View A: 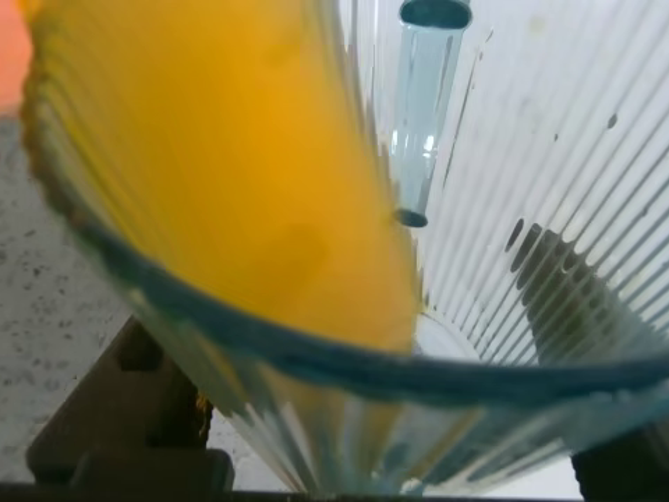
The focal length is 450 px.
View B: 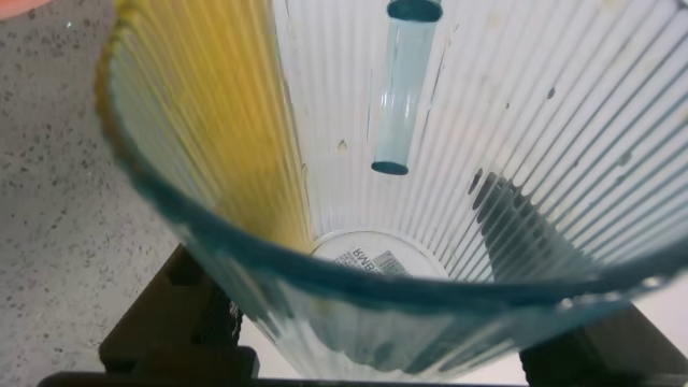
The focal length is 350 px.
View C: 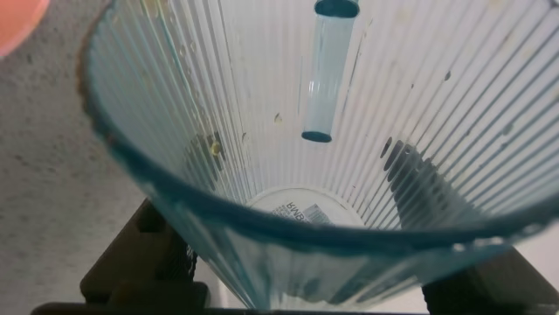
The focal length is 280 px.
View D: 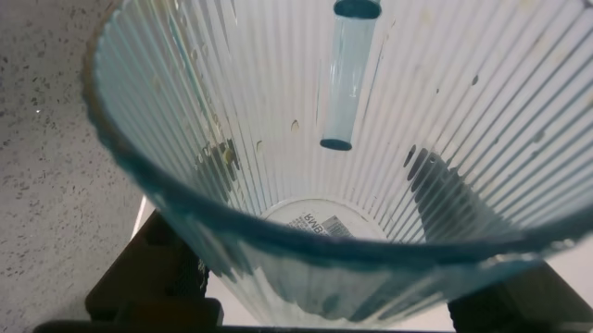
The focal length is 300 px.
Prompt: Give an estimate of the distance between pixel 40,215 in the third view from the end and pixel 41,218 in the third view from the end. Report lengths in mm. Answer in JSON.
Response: {"result_mm": 2}

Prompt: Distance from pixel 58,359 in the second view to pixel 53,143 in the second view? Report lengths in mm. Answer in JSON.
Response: {"result_mm": 138}

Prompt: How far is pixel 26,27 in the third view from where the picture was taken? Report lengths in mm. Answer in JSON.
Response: {"result_mm": 111}

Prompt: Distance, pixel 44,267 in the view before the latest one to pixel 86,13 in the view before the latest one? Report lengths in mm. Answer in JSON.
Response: {"result_mm": 183}

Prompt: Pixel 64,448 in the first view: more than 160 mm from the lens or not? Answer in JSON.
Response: {"result": false}

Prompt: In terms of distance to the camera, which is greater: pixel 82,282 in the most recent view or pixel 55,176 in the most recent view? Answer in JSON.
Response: {"result": "pixel 82,282 in the most recent view"}

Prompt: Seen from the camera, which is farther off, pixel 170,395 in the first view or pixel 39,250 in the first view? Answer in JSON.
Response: {"result": "pixel 39,250 in the first view"}

